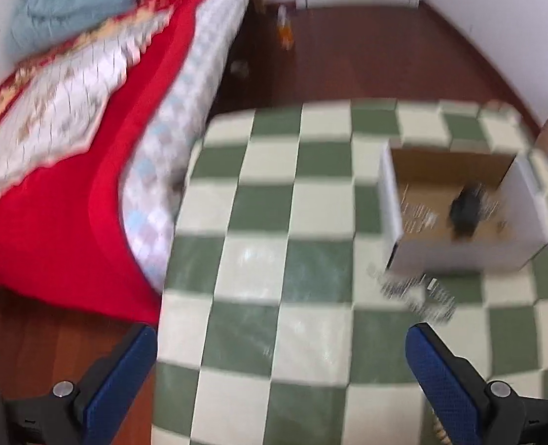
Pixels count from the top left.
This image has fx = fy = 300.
Q1. When you look at this photo, can you tell me which of the two, point (121,326) or point (358,174), is positioned farther away from the camera that took it?
A1. In this photo, of point (121,326) and point (358,174), the more distant one is point (121,326).

Q2. Please report the distance between the lens and point (54,203). Measure in centimeters.
A2. The estimated depth of point (54,203) from the camera is 39.2 cm.

Q3. Give me the depth of point (412,95). Measure in centimeters.
A3. The camera sees point (412,95) at a depth of 109.1 cm.

Q4. Not the pixel distance, the real one: how far is point (119,84) from point (358,174) (centimeters)?
A4. The actual distance between point (119,84) and point (358,174) is close to 51.4 cm.

